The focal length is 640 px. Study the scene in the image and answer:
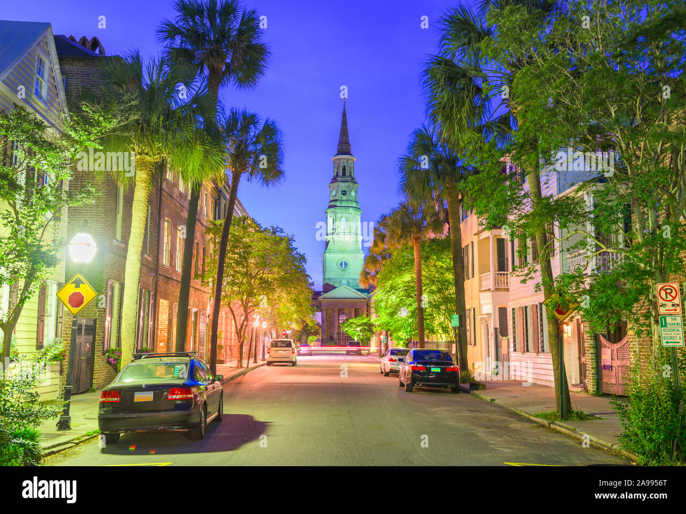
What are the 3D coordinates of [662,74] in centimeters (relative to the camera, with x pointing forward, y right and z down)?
(1098, 550, -314)

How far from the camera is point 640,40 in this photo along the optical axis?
10925mm

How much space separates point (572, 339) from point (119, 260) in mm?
16680

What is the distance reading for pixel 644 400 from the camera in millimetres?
9543

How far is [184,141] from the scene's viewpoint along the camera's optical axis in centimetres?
1742

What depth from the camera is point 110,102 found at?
16.2 meters

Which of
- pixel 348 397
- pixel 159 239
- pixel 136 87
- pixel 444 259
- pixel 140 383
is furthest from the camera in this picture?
pixel 444 259

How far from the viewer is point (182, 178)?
1811cm

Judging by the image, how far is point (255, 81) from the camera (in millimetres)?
23743

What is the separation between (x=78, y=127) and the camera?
488 inches

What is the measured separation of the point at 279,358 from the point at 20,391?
3742 centimetres

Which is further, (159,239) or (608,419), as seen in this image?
(159,239)

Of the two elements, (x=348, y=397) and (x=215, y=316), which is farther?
(x=215, y=316)

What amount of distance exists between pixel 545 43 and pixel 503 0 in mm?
3355

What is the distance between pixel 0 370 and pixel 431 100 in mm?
12017

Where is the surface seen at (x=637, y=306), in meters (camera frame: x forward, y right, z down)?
(17.23, 7.98, 1.35)

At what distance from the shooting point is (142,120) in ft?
55.6

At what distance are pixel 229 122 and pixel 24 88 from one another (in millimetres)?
11579

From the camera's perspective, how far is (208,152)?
727 inches

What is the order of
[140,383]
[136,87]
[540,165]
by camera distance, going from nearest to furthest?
1. [140,383]
2. [540,165]
3. [136,87]

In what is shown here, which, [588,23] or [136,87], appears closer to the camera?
[588,23]

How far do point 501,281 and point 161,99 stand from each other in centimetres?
1987

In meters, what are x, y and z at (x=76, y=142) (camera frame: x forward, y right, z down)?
(12.40, -5.19, -2.22)
